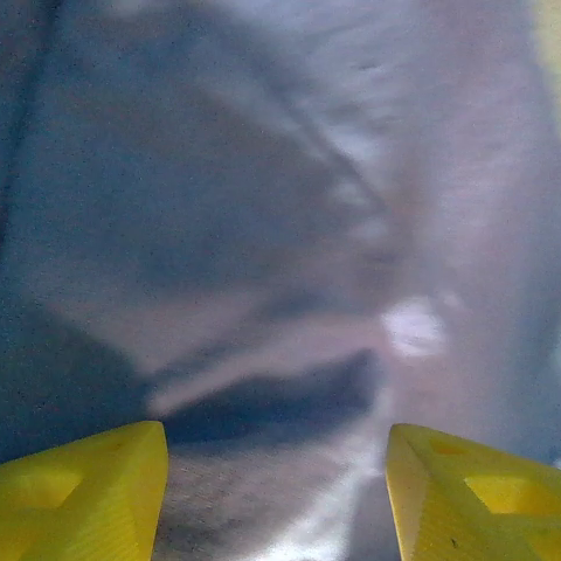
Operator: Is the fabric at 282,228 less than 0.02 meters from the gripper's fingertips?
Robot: no
